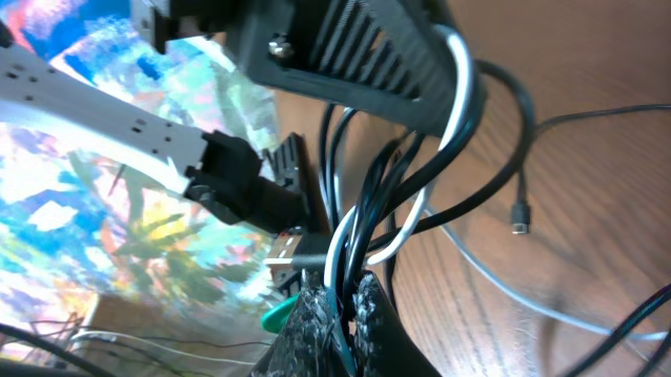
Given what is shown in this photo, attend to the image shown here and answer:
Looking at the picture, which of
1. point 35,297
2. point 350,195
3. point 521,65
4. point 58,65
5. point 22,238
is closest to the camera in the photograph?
point 521,65

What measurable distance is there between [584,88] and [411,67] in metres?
0.244

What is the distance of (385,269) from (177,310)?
1.276 metres

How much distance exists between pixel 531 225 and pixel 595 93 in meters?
0.113

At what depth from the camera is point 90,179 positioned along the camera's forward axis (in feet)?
3.126

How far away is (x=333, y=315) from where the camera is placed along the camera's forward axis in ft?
0.243

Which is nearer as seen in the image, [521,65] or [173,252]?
[521,65]

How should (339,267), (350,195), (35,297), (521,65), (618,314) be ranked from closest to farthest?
(339,267) < (618,314) < (521,65) < (350,195) < (35,297)

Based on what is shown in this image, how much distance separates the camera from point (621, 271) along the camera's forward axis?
7.79 inches

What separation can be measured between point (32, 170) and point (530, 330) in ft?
3.841

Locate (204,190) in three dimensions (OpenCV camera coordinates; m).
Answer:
(-0.137, 0.002, 0.356)

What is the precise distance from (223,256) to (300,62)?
1.207 metres

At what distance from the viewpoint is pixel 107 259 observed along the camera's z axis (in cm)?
112.8

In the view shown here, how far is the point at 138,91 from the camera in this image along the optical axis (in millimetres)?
852

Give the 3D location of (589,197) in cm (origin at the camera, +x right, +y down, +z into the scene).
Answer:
(17.0, 0.6, 22.8)

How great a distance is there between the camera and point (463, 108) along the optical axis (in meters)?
0.095

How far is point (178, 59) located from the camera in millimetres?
834

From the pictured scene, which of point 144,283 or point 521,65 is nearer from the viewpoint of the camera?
point 521,65

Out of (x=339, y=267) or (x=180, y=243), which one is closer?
(x=339, y=267)

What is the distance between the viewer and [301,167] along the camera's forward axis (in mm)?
525

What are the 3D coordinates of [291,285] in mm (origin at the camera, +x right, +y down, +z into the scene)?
(-50, 111, 392)

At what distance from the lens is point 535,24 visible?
0.333 m

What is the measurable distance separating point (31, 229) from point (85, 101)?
97.3cm
